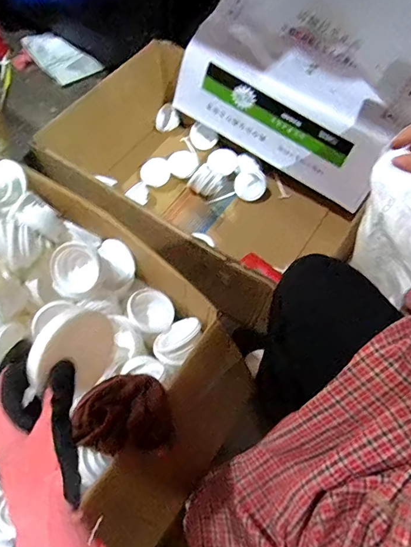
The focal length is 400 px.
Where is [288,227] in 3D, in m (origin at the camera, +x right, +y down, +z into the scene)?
(0.226, -0.127, 1.093)

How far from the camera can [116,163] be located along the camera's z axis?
1175mm

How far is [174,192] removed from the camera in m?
1.073

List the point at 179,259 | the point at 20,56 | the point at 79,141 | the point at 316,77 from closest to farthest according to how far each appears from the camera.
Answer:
1. the point at 179,259
2. the point at 316,77
3. the point at 79,141
4. the point at 20,56

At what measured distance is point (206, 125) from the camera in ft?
3.630

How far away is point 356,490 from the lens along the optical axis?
1.363ft

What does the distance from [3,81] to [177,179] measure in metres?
0.765

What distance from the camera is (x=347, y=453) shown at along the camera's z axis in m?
0.425

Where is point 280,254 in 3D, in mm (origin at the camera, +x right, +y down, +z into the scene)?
(203, -51, 1092)

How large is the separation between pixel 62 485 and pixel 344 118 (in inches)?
35.08

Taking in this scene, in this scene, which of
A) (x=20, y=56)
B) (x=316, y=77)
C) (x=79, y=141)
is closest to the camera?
(x=316, y=77)

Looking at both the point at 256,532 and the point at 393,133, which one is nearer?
the point at 256,532

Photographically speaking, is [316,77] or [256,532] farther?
[316,77]

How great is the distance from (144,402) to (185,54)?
0.874 m

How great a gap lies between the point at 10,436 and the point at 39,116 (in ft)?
4.083

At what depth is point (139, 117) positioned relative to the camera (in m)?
1.154

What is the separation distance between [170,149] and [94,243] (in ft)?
1.909

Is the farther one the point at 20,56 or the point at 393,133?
the point at 20,56

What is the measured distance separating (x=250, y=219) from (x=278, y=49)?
0.410 m

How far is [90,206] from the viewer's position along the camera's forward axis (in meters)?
0.696

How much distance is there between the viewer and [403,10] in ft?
2.858

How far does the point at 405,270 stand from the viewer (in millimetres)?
616

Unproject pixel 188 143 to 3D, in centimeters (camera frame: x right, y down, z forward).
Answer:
(-5.0, -38.3, 117.7)
